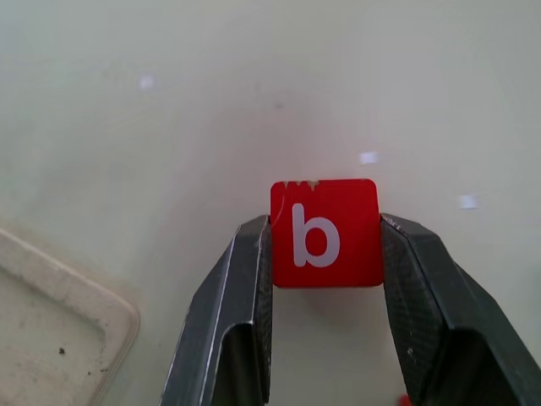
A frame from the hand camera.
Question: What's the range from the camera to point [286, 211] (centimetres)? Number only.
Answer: 10.0

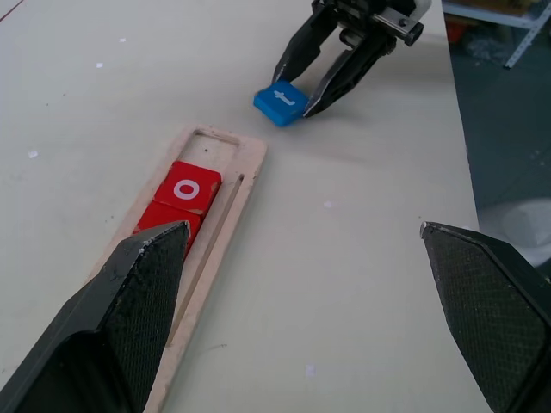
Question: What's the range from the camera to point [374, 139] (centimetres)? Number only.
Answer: 24.2

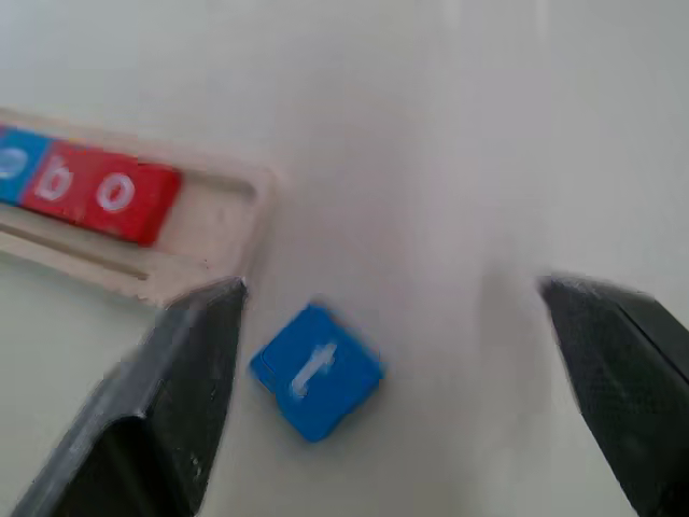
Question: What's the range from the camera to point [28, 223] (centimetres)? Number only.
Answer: 16.4

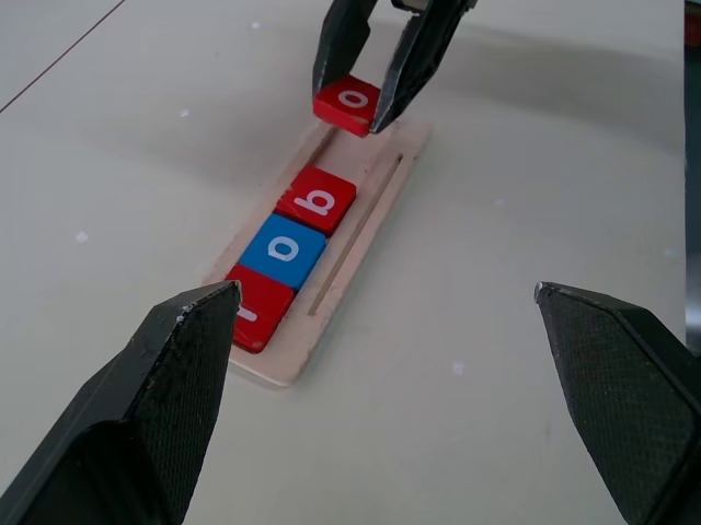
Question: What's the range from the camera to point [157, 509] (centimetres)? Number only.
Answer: 6.4

